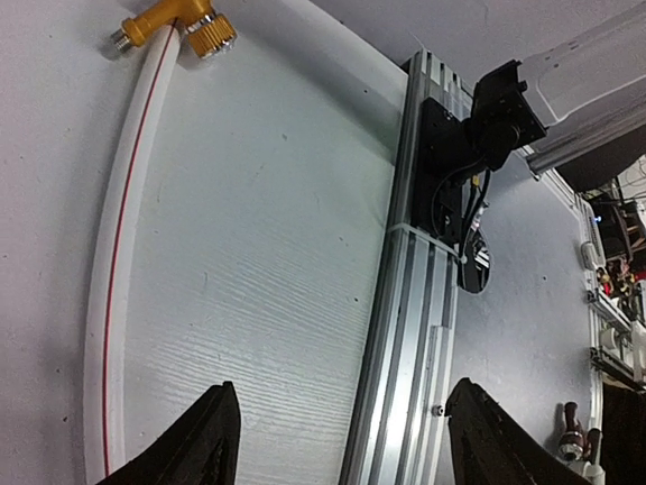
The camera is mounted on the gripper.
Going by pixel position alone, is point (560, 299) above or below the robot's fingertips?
Above.
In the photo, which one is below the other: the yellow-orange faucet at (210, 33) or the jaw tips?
The jaw tips.
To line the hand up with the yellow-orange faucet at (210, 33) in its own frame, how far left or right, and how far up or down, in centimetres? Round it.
Left 12cm, up 10cm.
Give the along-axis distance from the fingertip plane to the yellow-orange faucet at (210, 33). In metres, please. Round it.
0.26m.
